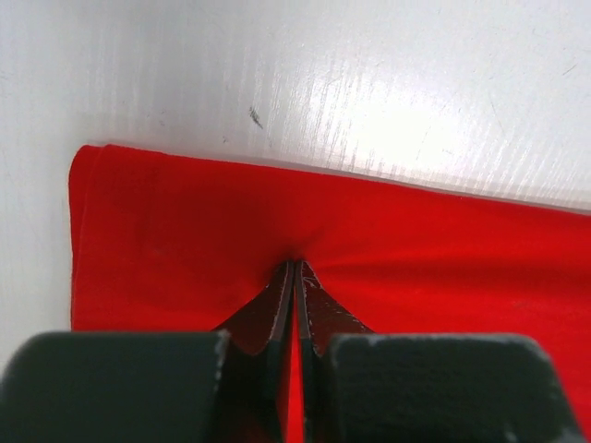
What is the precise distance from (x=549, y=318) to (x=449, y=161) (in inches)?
3.75

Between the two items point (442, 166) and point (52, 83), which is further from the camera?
point (442, 166)

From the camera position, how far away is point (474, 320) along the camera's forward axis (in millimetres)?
167

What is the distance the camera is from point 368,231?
0.143 metres

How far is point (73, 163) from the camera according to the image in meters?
0.128

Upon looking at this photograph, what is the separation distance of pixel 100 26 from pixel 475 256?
16.1 cm

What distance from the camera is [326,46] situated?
4.83 inches

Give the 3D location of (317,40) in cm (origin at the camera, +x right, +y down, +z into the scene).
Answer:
(0.6, -6.3, 12.2)

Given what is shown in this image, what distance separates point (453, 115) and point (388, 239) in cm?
5.3

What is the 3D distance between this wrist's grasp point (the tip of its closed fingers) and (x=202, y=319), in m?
0.045

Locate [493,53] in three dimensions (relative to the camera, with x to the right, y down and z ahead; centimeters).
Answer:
(7.0, -6.2, 12.9)

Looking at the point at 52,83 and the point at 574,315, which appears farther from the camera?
the point at 574,315

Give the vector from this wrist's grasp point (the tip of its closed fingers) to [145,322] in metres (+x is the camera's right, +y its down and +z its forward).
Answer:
(-0.062, 0.023, 0.002)

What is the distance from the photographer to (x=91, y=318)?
0.148 m

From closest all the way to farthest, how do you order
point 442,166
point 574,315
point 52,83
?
1. point 52,83
2. point 442,166
3. point 574,315

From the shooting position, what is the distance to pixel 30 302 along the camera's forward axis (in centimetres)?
15.0

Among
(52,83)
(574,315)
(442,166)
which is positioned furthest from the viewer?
(574,315)

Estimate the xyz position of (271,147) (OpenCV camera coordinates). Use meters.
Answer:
(-0.010, -0.030, 0.134)

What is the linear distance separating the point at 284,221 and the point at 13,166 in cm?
9.9

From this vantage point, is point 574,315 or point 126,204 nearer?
point 126,204

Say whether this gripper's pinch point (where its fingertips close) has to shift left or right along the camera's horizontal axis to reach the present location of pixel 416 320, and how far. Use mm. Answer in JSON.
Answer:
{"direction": "right", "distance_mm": 56}

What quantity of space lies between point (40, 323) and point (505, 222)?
7.96 inches

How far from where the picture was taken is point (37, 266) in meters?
0.144

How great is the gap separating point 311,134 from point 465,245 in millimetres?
78

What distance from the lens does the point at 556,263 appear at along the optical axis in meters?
0.157

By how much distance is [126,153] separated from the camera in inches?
5.01

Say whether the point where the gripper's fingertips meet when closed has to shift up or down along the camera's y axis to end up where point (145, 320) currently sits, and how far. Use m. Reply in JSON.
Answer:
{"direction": "down", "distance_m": 0.022}
